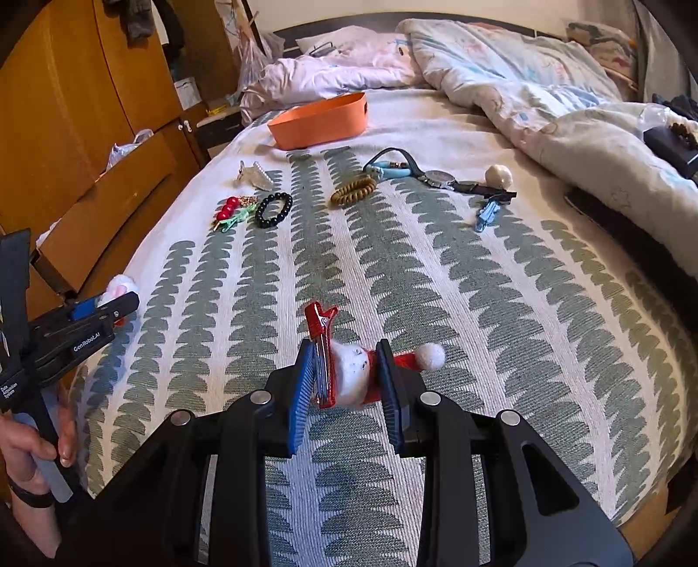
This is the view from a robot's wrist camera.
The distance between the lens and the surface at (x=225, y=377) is 0.19 metres.
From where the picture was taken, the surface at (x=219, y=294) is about 0.25 metres away.
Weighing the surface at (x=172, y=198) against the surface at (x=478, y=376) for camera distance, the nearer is the surface at (x=478, y=376).
